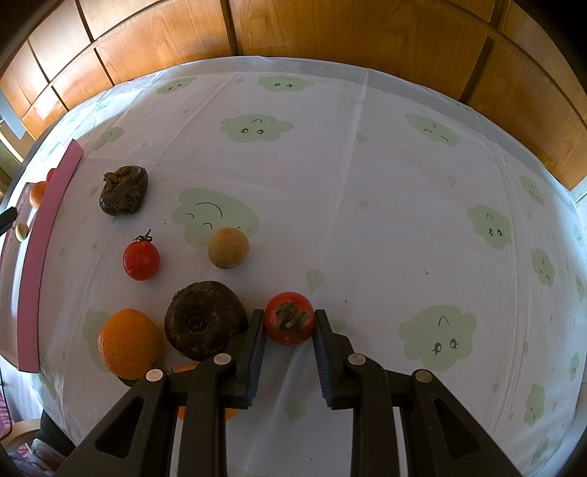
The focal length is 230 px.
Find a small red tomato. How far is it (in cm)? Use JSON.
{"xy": [288, 318], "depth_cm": 10.1}
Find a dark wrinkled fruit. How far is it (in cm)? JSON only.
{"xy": [125, 188], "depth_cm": 13.6}
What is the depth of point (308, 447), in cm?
9.5
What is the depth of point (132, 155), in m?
0.18
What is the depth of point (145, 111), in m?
0.21
